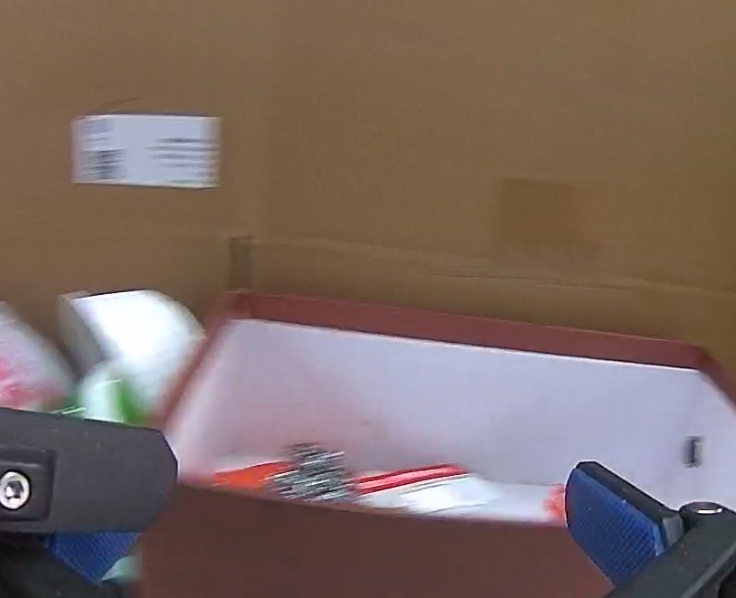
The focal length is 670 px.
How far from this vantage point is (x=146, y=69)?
0.346 meters

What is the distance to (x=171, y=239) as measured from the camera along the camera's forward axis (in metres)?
0.380

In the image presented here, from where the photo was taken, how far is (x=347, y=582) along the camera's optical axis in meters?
0.211

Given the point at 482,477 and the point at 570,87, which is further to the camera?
the point at 482,477

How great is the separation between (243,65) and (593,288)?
0.782 ft

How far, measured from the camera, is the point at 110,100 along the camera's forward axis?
0.352 meters

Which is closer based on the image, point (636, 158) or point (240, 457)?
point (636, 158)

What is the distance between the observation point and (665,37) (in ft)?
1.097

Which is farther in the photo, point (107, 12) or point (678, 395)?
point (678, 395)

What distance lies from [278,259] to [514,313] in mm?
142

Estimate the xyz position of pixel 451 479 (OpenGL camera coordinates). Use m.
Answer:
(0.049, -0.106, -0.383)

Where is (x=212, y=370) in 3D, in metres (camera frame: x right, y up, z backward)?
(-0.080, -0.037, -0.341)

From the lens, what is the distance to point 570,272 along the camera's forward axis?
0.385 metres

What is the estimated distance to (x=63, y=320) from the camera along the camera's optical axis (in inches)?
15.61

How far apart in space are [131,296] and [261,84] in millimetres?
136

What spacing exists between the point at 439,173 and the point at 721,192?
175mm

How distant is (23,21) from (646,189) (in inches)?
14.89

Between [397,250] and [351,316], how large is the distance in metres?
0.045

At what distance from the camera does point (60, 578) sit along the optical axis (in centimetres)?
6.9

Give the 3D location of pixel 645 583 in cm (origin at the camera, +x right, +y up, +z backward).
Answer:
(3.2, -3.3, -6.9)

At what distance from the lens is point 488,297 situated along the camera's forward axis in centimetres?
39.0
